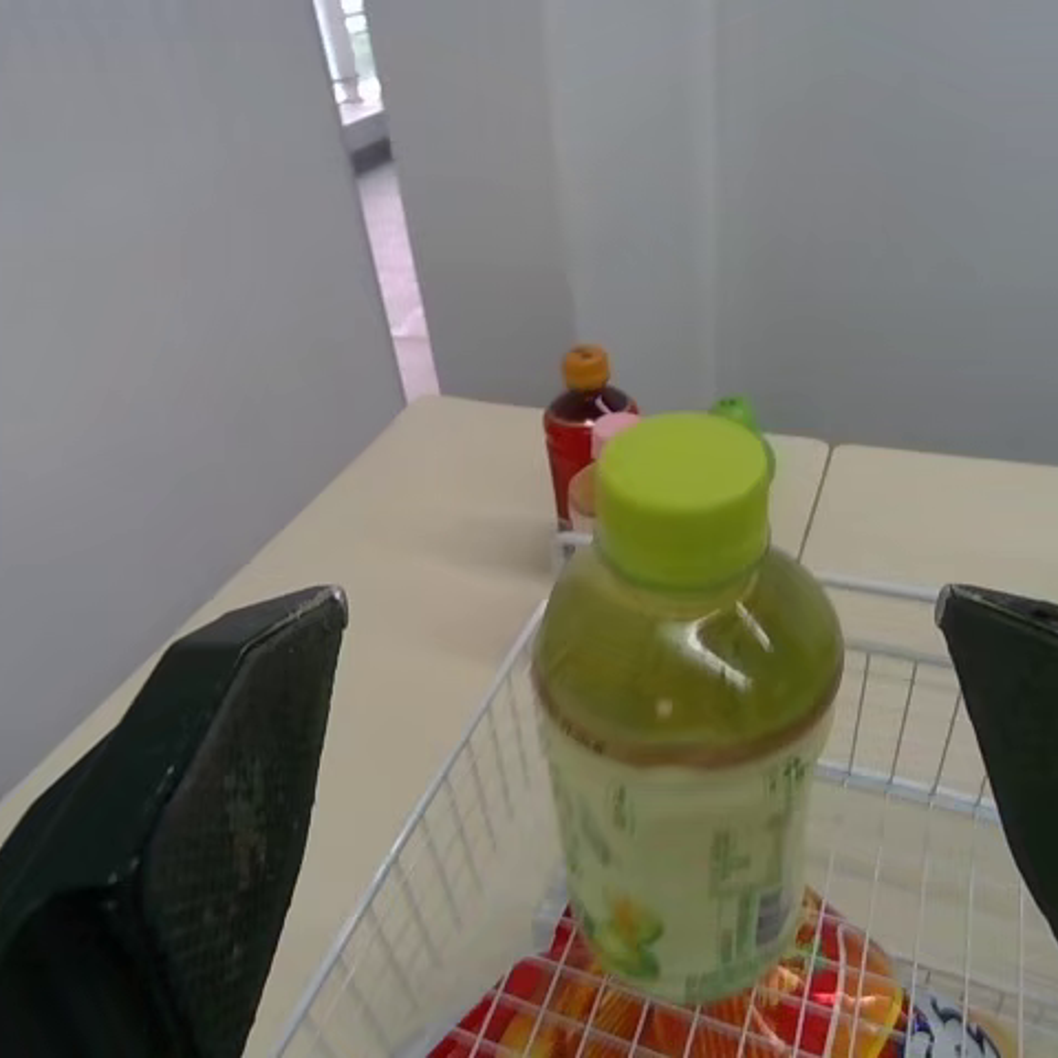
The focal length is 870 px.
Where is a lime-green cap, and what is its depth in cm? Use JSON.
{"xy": [682, 479], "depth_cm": 13.2}
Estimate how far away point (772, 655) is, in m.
0.14
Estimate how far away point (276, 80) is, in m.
0.79
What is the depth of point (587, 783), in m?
0.15
